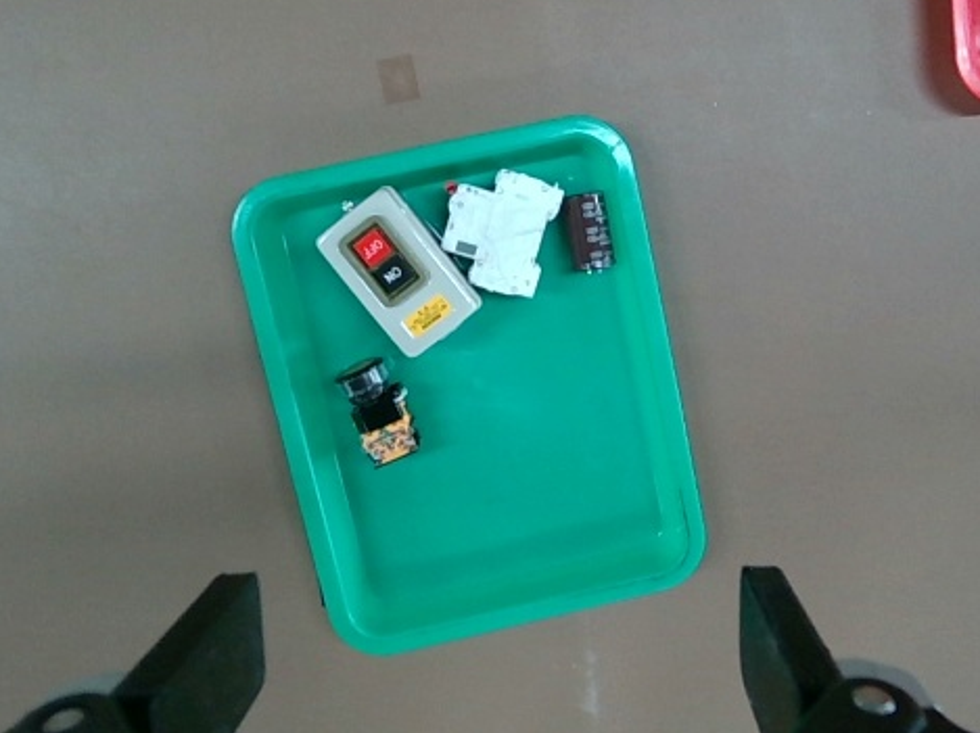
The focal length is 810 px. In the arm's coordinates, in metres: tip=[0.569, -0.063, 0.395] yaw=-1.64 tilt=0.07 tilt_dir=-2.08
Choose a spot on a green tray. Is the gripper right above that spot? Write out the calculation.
Green tray: pixel (546, 493)
Spot straight below the gripper: (505, 302)
Gap right in the picture: about 0.025 m
Gap up in the picture: about -0.138 m
Picture right, in the arm's axes = (cos(yaw), sin(yaw)) = (cos(-1.64), sin(-1.64)) = (-0.069, -0.998)
Picture up, in the arm's axes = (-sin(yaw), cos(yaw)) = (0.998, -0.069)
Move = gap right * picture right + gap up * picture up = 0.025 * (-0.069, -0.998) + (-0.138) * (0.998, -0.069) = (-0.139, -0.015) m
Goal = tip + move = (0.569, -0.063) + (-0.139, -0.015) = (0.430, -0.078) m
Distance to move = sqrt((-0.139)^2 + (-0.015)^2) = 0.140 m
Lined up (within 0.02 m)? 0.140 >= 0.02, so no
